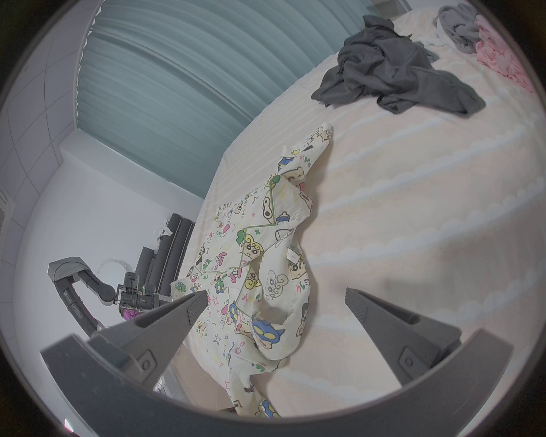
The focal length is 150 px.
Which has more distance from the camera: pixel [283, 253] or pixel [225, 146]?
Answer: pixel [225, 146]
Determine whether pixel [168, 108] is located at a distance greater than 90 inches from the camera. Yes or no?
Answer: no
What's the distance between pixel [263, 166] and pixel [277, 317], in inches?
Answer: 16.3 inches
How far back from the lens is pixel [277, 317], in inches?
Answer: 7.3 inches
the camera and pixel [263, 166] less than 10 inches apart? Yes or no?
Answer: no
